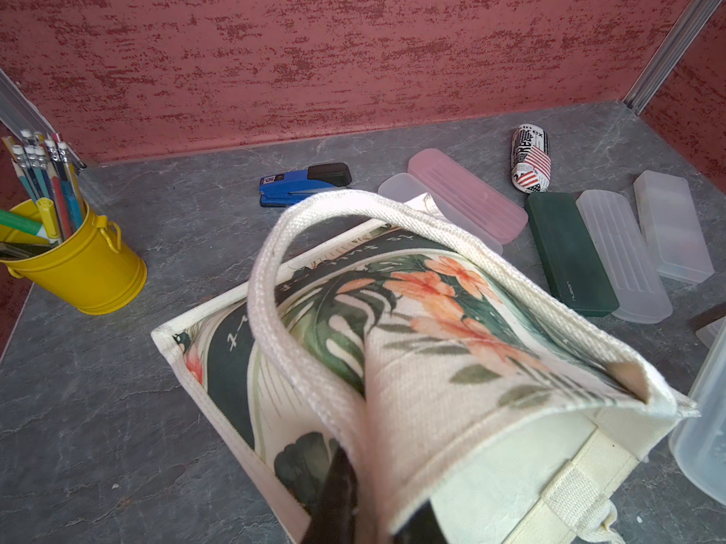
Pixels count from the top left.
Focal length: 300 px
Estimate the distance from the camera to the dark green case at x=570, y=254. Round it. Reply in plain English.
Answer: The dark green case at x=570, y=254 sits 17 in from the camera.
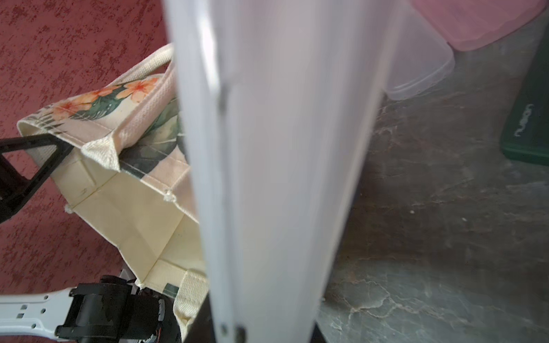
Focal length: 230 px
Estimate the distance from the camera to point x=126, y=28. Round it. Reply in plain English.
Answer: Point x=126, y=28 sits 25 in from the camera.
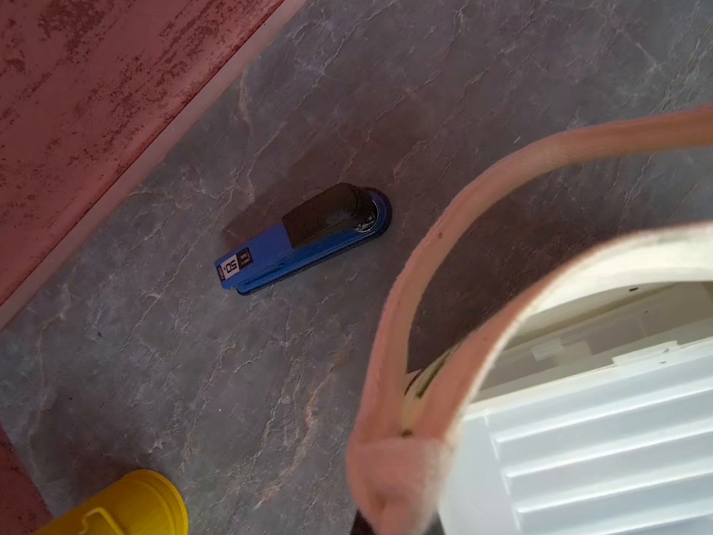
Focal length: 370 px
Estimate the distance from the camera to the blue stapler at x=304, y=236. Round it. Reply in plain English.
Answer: The blue stapler at x=304, y=236 sits 11 in from the camera.
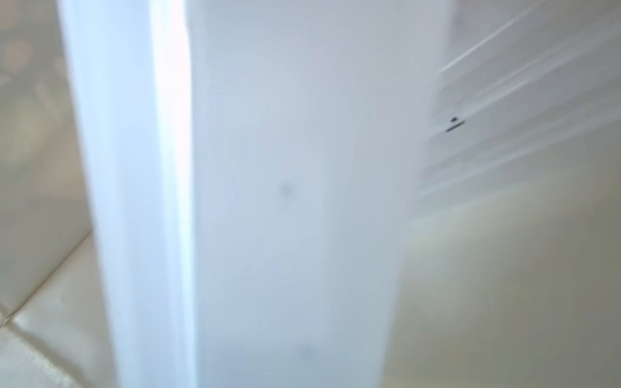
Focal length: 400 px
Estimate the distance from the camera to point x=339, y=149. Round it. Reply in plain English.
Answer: Point x=339, y=149 sits 2 in from the camera.
